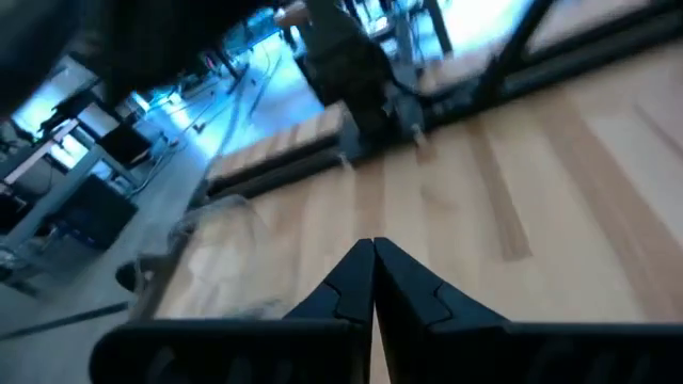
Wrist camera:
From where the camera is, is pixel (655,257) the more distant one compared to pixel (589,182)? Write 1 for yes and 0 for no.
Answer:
0
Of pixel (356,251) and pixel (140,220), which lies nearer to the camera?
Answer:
Pixel (356,251)
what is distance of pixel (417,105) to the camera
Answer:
Roughly 46.5cm
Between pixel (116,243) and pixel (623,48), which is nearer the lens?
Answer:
Pixel (623,48)
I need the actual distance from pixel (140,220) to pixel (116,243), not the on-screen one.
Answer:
Roughly 25.0cm
